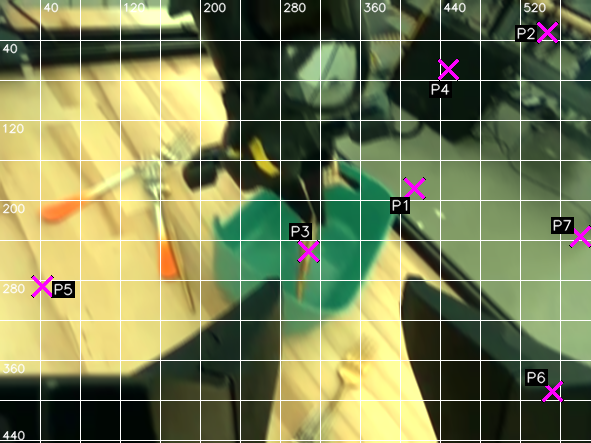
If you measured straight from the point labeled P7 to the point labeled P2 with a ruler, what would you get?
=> 1.42 m
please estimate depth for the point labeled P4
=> 2.28 m
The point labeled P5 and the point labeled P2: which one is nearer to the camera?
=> the point labeled P5
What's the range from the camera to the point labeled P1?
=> 2.10 m
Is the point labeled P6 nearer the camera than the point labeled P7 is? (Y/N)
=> Y
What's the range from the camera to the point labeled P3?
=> 0.43 m
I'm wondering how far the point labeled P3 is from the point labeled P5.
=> 0.25 m
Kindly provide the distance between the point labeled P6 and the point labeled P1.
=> 2.15 m
